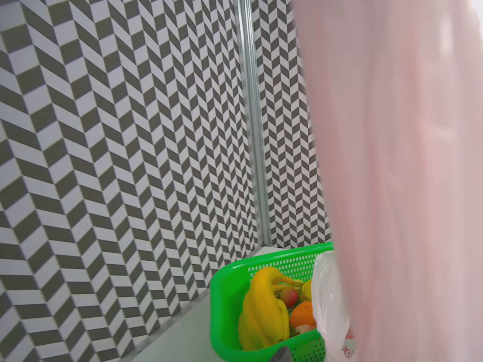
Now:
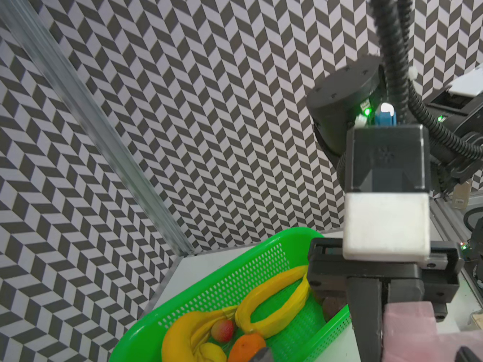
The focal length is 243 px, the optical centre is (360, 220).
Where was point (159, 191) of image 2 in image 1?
[269, 190]
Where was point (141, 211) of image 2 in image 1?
[253, 200]
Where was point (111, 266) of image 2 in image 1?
[223, 227]
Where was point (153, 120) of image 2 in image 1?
[288, 140]
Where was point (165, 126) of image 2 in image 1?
[294, 145]
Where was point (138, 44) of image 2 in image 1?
[301, 93]
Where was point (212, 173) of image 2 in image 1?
[310, 187]
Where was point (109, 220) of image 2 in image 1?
[235, 196]
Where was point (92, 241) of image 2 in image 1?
[222, 204]
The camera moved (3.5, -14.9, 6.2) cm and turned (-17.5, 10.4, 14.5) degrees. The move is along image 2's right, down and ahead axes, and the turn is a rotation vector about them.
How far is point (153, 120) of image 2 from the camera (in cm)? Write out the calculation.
In image 1: (288, 140)
Lens distortion: small, but non-square pixels can throw off triangulation
Estimated depth ~ 52.5 cm
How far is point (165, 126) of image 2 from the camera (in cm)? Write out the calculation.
In image 1: (294, 145)
Lens distortion: small, but non-square pixels can throw off triangulation
Estimated depth ~ 53.3 cm
